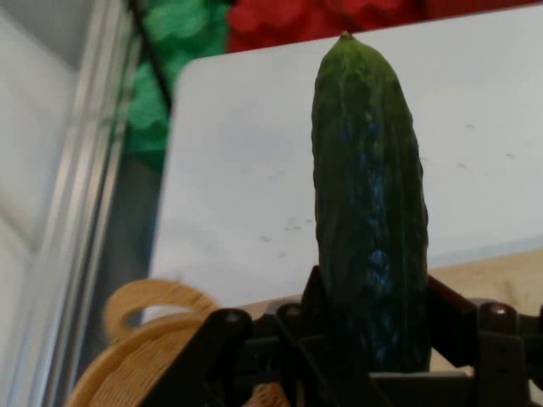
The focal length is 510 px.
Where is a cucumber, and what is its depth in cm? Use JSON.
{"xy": [370, 208], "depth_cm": 13.8}
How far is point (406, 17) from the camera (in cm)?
78.4
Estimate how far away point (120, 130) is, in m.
0.793
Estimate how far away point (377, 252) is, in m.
0.138
